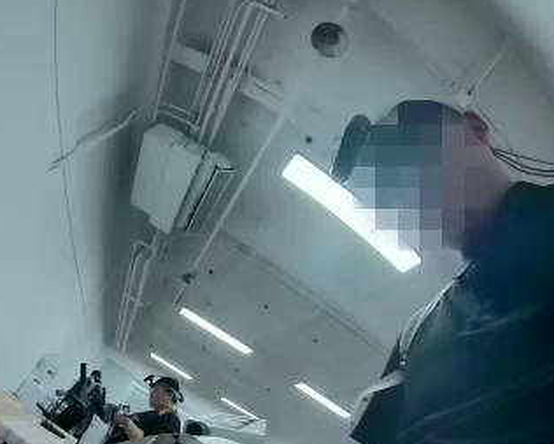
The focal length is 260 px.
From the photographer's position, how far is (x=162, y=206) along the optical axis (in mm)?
2421

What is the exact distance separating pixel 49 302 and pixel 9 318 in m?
0.634

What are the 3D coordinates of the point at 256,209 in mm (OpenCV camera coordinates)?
(-213, -137, 3021)

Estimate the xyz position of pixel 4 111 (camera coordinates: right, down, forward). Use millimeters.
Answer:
(-1155, -638, 825)

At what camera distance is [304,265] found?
3.321 m

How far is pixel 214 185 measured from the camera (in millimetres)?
2241

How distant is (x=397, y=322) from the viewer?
3.418 m

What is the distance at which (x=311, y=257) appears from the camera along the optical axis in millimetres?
3220

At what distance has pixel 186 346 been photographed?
4.876 meters

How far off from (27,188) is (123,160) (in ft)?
3.957

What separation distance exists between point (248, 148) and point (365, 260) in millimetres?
1697

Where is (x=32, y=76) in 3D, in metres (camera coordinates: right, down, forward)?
(-1.056, -0.820, 0.920)

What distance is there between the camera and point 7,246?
111.4cm

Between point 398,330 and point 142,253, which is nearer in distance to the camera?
point 142,253

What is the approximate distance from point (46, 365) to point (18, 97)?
3.165 metres

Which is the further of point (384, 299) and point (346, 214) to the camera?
point (384, 299)

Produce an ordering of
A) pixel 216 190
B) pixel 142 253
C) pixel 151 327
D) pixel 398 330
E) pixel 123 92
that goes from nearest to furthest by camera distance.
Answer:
pixel 123 92 → pixel 216 190 → pixel 142 253 → pixel 398 330 → pixel 151 327

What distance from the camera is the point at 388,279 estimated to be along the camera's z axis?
3.120 m

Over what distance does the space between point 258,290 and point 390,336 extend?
6.362 ft

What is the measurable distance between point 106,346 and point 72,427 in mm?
3315

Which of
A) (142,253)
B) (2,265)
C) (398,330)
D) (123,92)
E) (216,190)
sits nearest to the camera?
(2,265)

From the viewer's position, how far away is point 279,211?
9.776 ft

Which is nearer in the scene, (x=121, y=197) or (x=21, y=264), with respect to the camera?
(x=21, y=264)
